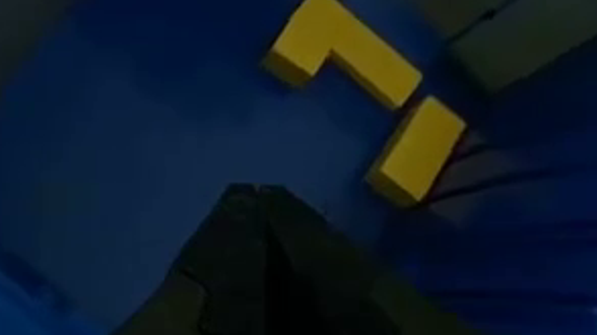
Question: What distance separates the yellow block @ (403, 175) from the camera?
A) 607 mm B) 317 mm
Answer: B

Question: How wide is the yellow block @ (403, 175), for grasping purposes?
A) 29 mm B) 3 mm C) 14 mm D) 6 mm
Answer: A

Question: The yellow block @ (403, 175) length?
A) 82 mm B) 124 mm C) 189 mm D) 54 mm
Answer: D

